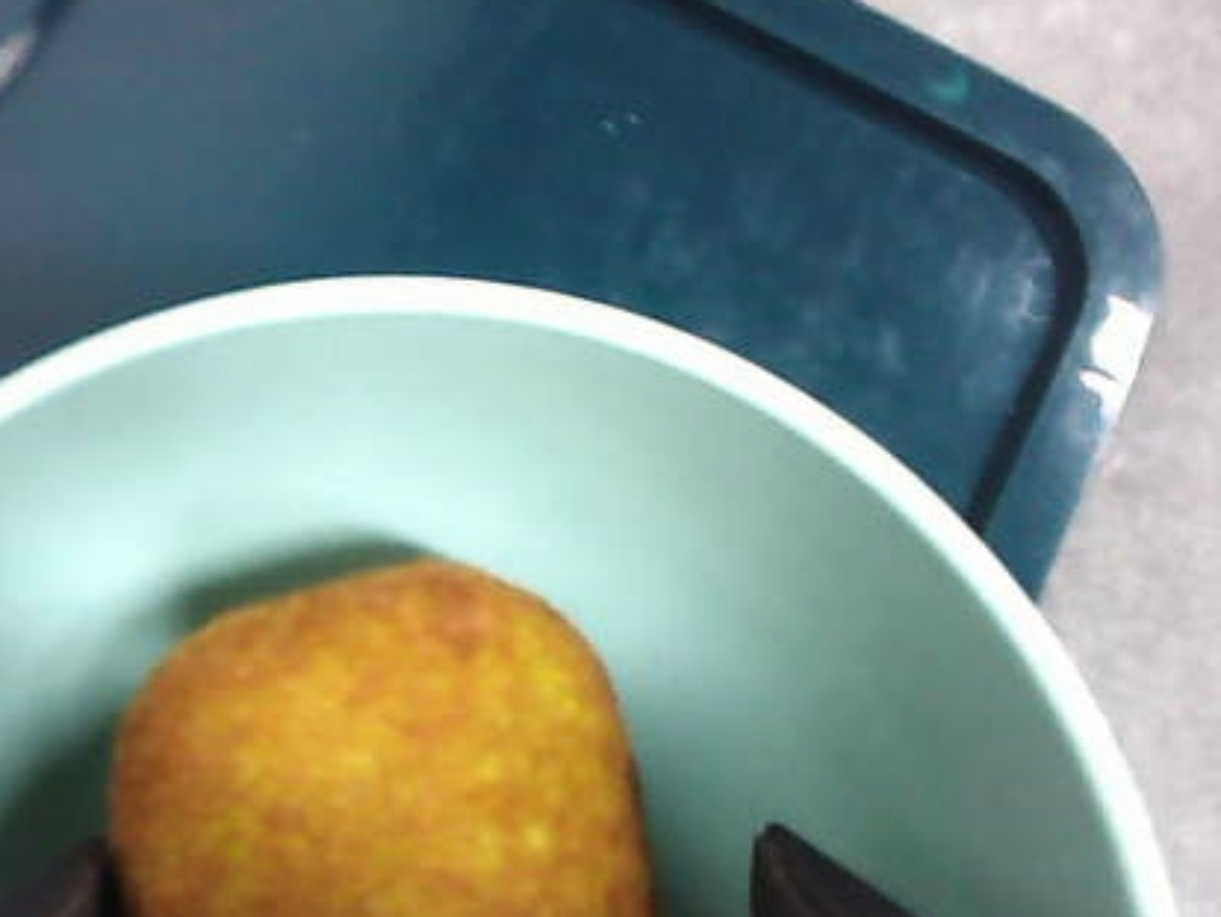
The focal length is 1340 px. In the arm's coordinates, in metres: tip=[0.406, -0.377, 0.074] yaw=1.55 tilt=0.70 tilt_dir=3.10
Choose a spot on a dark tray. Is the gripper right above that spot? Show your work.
Dark tray: pixel (231, 63)
Where the gripper would land: (451, 872)
Offset right in the picture ~ -0.029 m
Offset up in the picture ~ 0.115 m
Picture right, in the arm's axes = (cos(yaw), sin(yaw)) = (cos(1.55), sin(1.55)) = (0.021, 1.000)
Picture up, in the arm's axes = (-sin(yaw), cos(yaw)) = (-1.000, 0.021)
Move = offset right * picture right + offset up * picture up = -0.029 * (0.021, 1.000) + 0.115 * (-1.000, 0.021) = (-0.116, -0.027) m
New position = tip + move = (0.406, -0.377) + (-0.116, -0.027) = (0.290, -0.404) m
Distance to move = sqrt((-0.116)**2 + (-0.027)**2) = 0.119 m
Lined up (within 0.02 m)? 0.119 >= 0.02, so no
